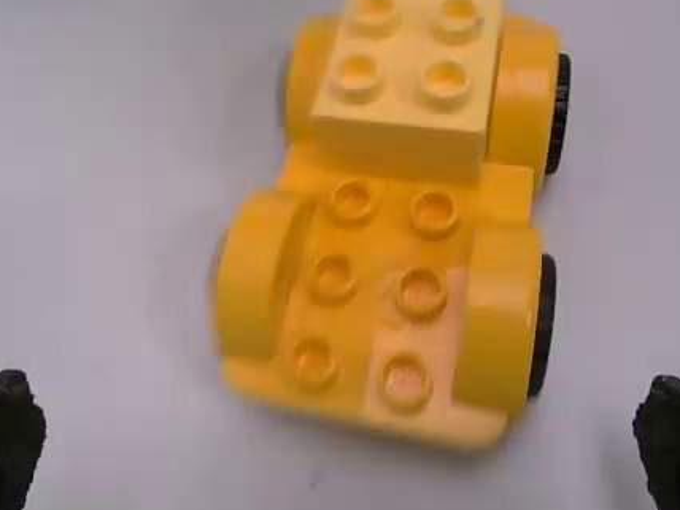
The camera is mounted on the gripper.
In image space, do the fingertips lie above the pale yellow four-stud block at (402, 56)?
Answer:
No
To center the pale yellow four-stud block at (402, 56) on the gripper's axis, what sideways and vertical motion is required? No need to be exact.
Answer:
Right: 13 mm, up: 42 mm
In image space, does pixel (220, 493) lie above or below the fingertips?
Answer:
Below
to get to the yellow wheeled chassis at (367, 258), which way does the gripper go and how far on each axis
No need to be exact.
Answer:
Right: 6 mm, up: 8 mm, forward: 30 mm
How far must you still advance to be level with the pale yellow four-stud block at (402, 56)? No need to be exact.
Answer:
49 mm
